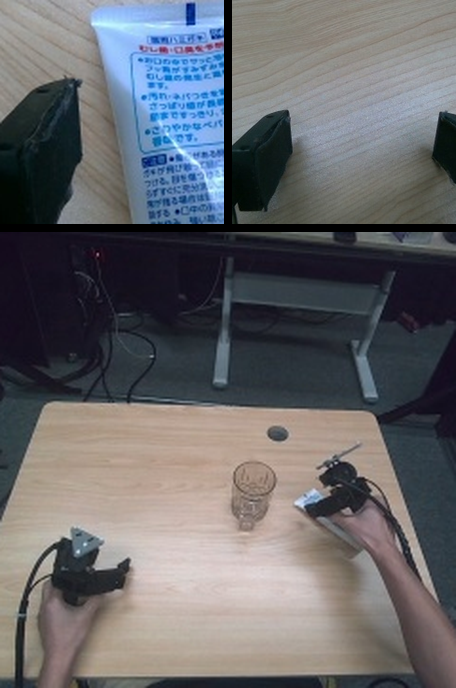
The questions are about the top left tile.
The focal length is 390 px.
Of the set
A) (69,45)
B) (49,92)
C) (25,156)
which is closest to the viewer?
(25,156)

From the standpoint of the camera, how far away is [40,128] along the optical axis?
7.9 cm

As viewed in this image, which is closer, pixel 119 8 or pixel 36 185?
pixel 36 185

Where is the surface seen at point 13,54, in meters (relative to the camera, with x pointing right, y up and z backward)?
(-0.033, 0.020, -0.138)

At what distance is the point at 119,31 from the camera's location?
12.4 centimetres

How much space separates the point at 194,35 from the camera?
121mm

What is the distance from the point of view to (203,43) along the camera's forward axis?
0.119m

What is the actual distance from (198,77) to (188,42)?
0.042ft

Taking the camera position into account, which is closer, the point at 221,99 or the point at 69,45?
the point at 221,99

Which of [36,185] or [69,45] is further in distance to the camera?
[69,45]

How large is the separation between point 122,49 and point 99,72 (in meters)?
0.016

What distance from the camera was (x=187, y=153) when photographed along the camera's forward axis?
104mm

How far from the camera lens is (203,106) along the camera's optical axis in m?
0.110

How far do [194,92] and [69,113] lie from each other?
0.130ft

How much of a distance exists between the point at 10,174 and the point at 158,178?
4.6 cm

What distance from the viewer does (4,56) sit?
5.43 inches

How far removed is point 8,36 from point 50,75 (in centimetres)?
2.0

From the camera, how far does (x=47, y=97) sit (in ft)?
0.300

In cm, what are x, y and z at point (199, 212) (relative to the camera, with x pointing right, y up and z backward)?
(2.3, -2.6, -9.9)

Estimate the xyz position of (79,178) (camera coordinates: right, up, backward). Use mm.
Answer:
(-10, -22, -132)

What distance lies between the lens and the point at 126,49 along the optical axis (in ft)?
0.397

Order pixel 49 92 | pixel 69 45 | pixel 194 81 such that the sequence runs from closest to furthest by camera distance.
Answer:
pixel 49 92
pixel 194 81
pixel 69 45
